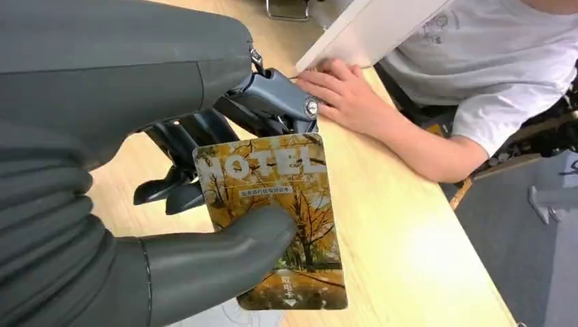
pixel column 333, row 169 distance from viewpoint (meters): 0.41
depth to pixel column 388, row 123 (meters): 0.43
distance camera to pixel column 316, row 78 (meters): 0.41
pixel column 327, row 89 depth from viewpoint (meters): 0.41
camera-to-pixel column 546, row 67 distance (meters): 0.45
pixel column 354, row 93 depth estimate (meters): 0.42
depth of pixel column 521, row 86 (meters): 0.46
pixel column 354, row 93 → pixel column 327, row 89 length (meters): 0.04
